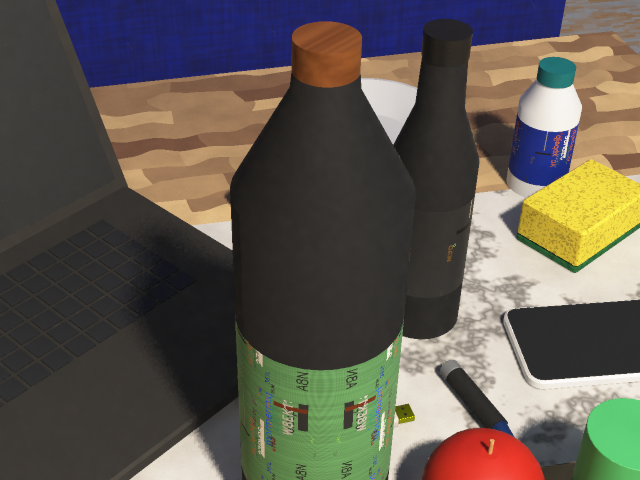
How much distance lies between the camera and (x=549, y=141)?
0.839 meters

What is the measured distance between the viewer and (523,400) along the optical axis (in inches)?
27.17

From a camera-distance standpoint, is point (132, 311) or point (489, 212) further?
point (489, 212)

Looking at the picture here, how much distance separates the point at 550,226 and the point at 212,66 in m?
0.533

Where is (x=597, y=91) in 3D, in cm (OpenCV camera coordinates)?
(28.2, -15.1, 102.9)

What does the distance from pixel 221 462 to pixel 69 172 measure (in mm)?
300

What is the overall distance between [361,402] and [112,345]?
254 mm

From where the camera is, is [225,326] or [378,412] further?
[225,326]

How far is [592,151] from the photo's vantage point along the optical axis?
0.940 metres

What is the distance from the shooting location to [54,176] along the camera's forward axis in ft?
2.664

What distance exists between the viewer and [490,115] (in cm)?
98.8

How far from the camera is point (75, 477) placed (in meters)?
0.616

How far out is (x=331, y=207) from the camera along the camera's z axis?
1.451ft

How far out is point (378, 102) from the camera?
98.2 cm

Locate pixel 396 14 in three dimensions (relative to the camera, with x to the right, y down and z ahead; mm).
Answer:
(91, -269, 1208)

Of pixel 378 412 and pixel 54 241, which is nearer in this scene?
pixel 378 412

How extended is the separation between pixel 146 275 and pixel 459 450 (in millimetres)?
299
